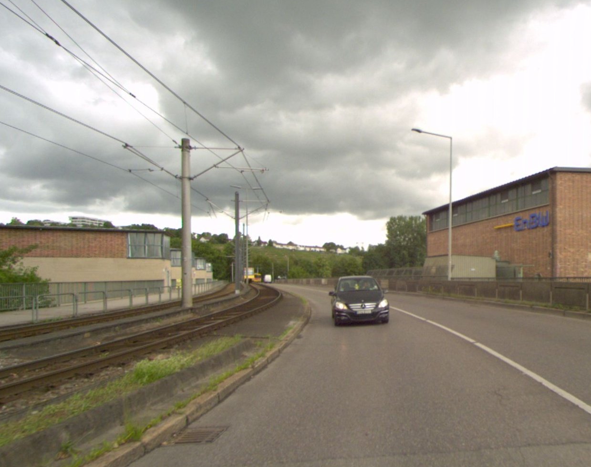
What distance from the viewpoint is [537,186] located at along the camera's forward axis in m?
29.9

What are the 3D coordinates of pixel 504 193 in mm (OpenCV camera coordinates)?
(17715, -3636, 34230)

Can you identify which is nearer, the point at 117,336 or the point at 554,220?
the point at 117,336

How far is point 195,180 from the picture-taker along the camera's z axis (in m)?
19.7

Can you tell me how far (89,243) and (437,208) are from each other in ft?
106

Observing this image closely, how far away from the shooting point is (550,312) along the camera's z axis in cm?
1257

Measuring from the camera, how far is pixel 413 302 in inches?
905

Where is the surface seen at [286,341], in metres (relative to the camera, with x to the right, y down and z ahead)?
(-0.13, 2.70, 11.12)

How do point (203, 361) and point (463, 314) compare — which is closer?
point (203, 361)

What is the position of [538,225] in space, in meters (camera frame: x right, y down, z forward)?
(17.82, -0.84, 28.84)

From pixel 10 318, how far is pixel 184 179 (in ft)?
27.5

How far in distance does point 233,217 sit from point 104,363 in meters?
22.4

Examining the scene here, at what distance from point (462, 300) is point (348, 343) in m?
12.0

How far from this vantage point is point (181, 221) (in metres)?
19.5

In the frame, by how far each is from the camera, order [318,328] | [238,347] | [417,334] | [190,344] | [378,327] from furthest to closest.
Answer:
[318,328]
[378,327]
[417,334]
[190,344]
[238,347]

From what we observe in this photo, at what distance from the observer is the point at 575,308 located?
11902 millimetres

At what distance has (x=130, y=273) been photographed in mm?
42629

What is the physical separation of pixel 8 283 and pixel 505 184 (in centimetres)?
3130

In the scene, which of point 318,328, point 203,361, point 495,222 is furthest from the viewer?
point 495,222

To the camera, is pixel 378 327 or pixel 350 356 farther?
pixel 378 327

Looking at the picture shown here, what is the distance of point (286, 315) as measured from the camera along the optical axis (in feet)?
57.2

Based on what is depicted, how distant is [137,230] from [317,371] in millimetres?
37254

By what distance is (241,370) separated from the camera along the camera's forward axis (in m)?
7.78
